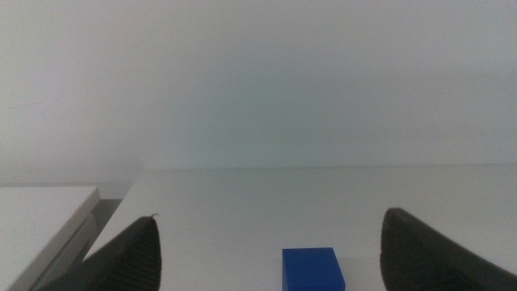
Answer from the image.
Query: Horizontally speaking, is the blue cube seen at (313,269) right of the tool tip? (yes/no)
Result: Yes.
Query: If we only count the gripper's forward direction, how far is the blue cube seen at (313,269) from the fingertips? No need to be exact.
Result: Approx. 17 centimeters.
